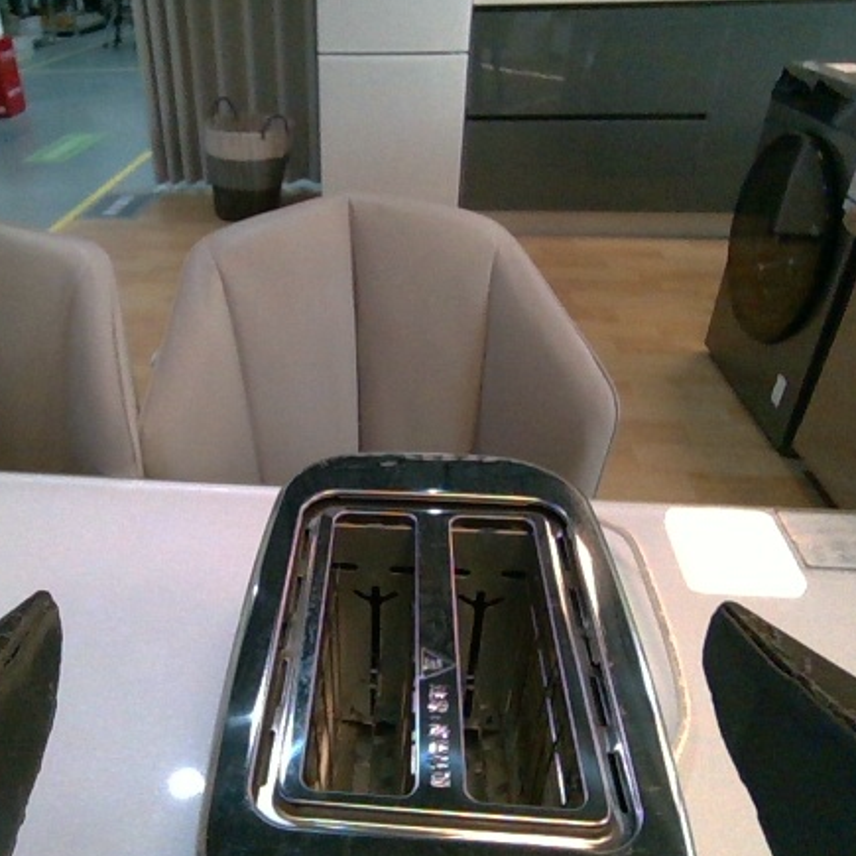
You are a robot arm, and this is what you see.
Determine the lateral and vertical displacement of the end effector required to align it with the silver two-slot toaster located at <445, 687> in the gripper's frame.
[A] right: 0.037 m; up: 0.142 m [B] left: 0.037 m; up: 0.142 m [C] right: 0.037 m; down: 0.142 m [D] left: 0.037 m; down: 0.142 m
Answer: [C]
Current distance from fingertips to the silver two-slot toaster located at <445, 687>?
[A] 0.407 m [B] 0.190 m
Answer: [B]
